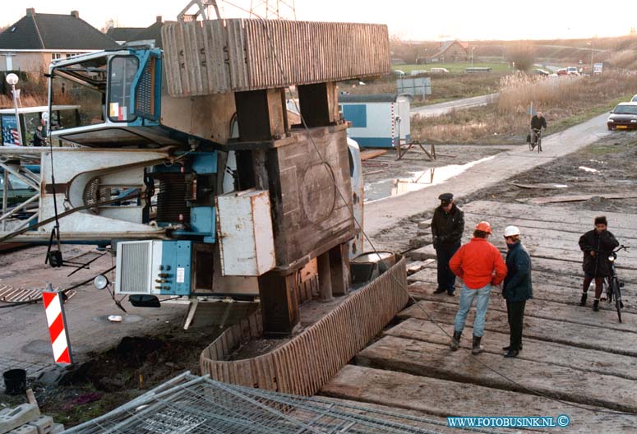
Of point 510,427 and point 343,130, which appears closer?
point 510,427

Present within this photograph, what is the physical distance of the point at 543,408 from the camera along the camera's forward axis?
8.48 metres

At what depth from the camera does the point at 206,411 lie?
6388 mm

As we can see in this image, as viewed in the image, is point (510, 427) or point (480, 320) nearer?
point (510, 427)

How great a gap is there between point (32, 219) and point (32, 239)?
11.8 inches

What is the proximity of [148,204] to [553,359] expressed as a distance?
5.94 metres

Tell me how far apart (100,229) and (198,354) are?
231 centimetres

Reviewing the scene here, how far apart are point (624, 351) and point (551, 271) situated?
406 centimetres

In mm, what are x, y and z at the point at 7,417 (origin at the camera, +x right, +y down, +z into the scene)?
(-2416, 1556, 5852)

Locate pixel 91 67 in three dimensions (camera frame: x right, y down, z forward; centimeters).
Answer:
(-308, -203, 1024)

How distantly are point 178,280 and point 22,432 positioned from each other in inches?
182

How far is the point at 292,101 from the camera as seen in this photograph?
12845 mm

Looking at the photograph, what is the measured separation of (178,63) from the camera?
339 inches

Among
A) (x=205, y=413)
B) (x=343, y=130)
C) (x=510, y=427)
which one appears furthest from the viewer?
(x=343, y=130)

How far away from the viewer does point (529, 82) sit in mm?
55326

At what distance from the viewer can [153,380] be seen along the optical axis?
10.3 metres

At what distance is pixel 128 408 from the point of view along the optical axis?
20.1 ft

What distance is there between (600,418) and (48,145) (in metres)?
8.42

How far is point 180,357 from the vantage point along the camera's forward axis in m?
11.0

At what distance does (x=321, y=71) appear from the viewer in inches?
401

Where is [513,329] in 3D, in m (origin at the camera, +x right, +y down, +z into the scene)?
(2.56, 1.47, 9.90)

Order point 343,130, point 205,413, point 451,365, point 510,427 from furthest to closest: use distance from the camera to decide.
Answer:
point 343,130 → point 451,365 → point 510,427 → point 205,413

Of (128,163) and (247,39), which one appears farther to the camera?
(128,163)
